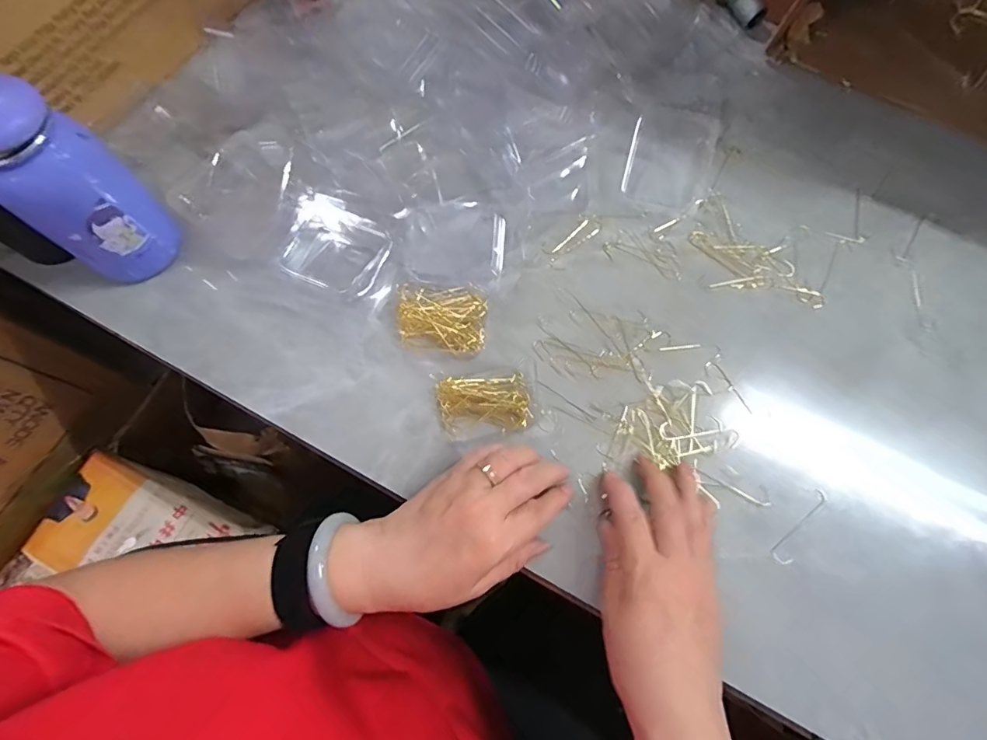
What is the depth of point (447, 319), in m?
0.388
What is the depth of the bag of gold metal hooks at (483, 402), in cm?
37.6
